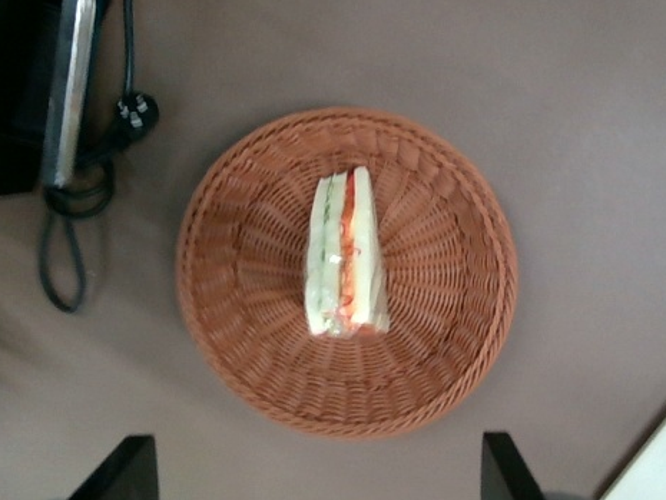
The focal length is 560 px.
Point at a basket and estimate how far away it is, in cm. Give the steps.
Pixel: (221, 335)
Edges: (176, 272), (516, 272)
Size in pixels = 516 − 176 = 340 px
Actual size ≈ 29.2 cm
Distance = focal length × actual size / size in pixels = 560 × 29.2 / 340 = 48.1 cm
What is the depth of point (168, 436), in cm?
58.1
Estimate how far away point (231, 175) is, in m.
0.47
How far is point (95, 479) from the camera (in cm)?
12.0
